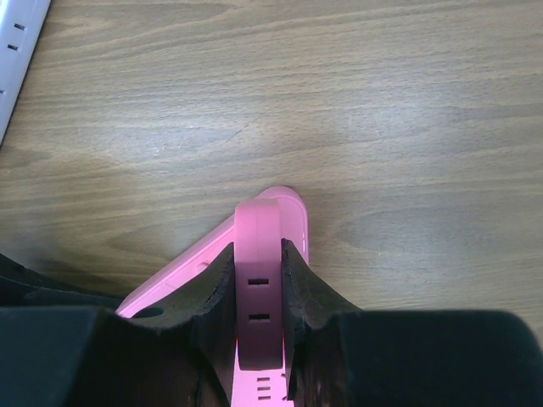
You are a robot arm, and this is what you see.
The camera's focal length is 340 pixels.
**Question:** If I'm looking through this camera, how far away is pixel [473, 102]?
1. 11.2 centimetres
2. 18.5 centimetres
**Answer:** 2

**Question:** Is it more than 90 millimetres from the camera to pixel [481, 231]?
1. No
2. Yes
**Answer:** 2

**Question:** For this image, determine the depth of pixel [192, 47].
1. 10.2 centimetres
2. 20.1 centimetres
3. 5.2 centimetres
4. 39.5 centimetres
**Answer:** 2

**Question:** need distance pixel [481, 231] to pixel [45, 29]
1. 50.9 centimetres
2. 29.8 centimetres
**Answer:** 2

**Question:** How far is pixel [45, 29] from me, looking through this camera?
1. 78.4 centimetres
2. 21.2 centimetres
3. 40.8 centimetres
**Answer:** 2

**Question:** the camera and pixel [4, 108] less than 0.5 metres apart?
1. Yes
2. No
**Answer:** 1

